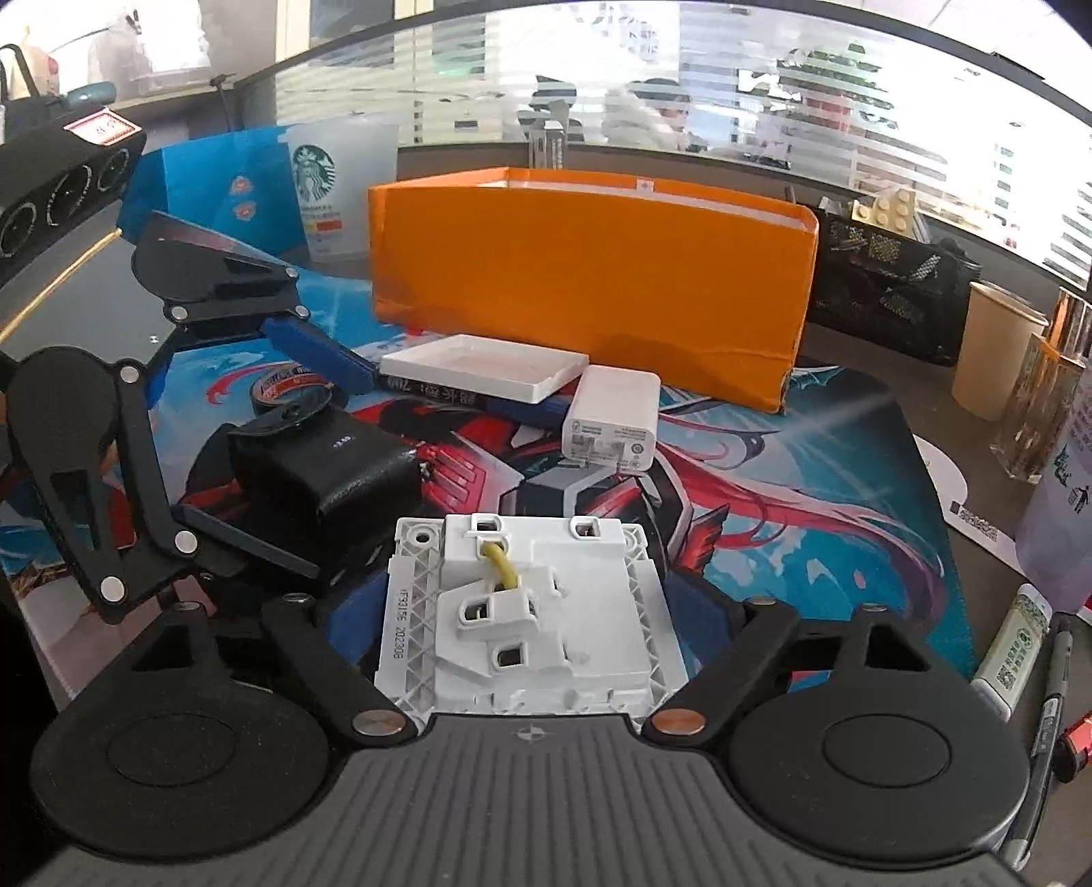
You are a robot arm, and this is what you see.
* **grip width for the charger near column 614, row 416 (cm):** 3.8
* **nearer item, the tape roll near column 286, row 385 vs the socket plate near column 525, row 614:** socket plate
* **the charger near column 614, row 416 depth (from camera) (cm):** 20.9
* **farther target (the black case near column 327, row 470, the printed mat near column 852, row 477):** printed mat
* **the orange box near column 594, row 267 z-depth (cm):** 26.1
